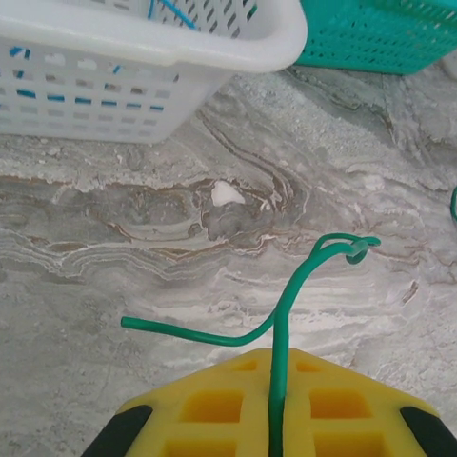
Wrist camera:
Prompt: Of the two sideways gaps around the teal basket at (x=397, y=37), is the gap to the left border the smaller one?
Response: no

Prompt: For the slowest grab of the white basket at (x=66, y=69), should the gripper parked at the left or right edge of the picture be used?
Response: right

